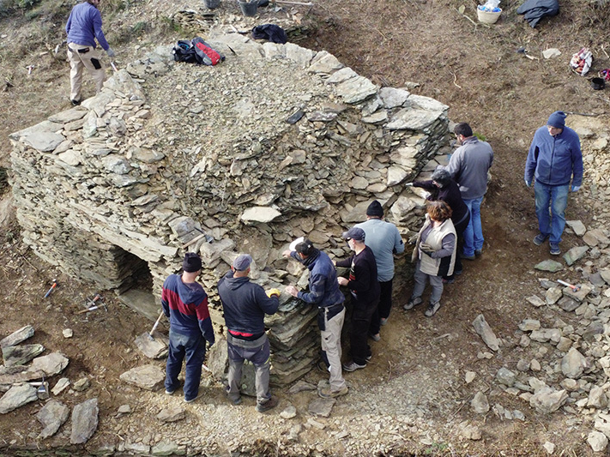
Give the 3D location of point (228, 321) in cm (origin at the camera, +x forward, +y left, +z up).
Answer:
(556, 79, -96)

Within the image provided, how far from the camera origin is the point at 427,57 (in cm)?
1105

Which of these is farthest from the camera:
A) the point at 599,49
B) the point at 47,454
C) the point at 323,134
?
the point at 599,49

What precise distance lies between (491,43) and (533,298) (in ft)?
20.6

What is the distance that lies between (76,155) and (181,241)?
192cm

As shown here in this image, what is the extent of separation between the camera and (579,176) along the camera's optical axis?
23.2 ft

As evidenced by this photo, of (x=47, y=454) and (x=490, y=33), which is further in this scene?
(x=490, y=33)

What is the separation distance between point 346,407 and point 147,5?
10.6 meters

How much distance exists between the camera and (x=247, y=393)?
20.2 feet

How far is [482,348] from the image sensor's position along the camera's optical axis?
6.57m

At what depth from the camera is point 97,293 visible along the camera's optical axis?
7.81 meters

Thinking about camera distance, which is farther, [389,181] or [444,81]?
[444,81]

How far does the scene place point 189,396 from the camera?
240 inches

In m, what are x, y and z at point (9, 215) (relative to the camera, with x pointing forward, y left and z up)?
(8.89, 4.89, 0.21)

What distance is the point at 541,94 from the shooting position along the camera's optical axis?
9.85m

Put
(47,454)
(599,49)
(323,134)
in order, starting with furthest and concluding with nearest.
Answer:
(599,49), (323,134), (47,454)

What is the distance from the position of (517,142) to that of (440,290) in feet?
12.4

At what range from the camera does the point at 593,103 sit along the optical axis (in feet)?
30.8

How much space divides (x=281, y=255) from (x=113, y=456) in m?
2.94

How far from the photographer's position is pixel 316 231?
23.3 feet

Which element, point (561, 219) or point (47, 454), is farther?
point (561, 219)

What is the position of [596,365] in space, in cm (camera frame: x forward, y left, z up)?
(611, -335, -158)

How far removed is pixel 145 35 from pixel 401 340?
30.0 feet
